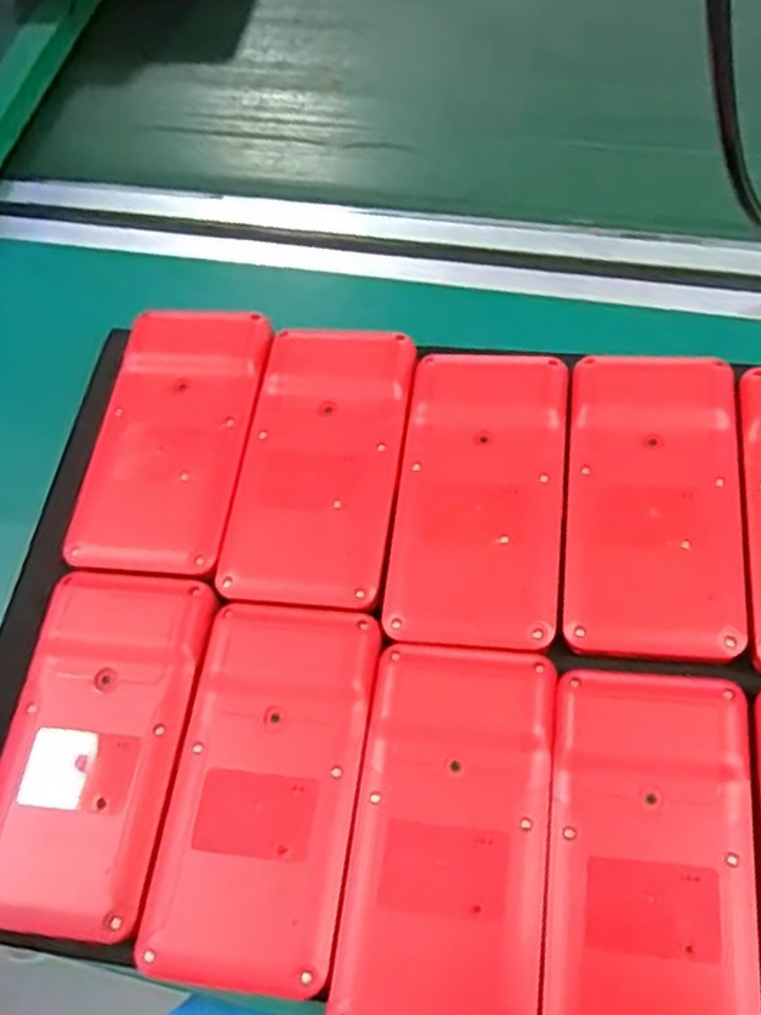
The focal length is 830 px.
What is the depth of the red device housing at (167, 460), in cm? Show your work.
Edge pixels: (200, 311), (134, 571)
True span ≈ 10.9 cm
Span in pixels = √((200 - 134)² + (571 - 311)²) = 268 px
Depth = focal length × true span / span in pixels = 830 × 10.9 / 268 = 33.8 cm
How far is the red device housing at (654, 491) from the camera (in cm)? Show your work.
Edge pixels: (655, 357), (654, 658)
True span ≈ 11.0 cm
Span in pixels = √((655 - 654)² + (658 - 357)²) = 301 px
Depth = focal length × true span / span in pixels = 830 × 11.0 / 301 = 30.3 cm
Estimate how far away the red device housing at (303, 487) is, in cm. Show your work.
Edge pixels: (339, 330), (292, 605)
True span ≈ 11.0 cm
Span in pixels = √((339 - 292)² + (605 - 330)²) = 279 px
Depth = focal length × true span / span in pixels = 830 × 11.0 / 279 = 32.7 cm
